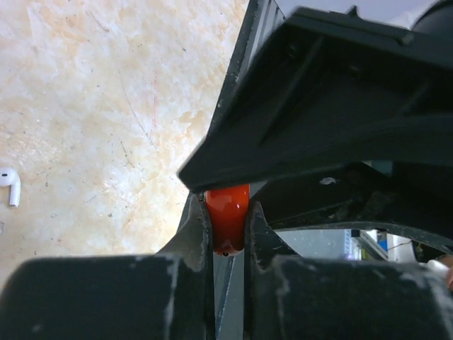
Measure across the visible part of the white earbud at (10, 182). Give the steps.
True span ≈ 3.0 cm
Endpoints: (10, 168), (10, 205)
Span in pixels = 205 - 168 = 37 px
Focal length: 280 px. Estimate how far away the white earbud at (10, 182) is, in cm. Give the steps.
Depth = focal length * true span / span in pixels = 280 * 3.0 / 37 = 22.7 cm
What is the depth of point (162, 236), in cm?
32.5
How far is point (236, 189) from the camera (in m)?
0.121
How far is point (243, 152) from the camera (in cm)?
11.1
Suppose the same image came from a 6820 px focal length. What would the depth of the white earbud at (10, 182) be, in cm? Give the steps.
Depth = focal length * true span / span in pixels = 6820 * 3.0 / 37 = 553.0 cm
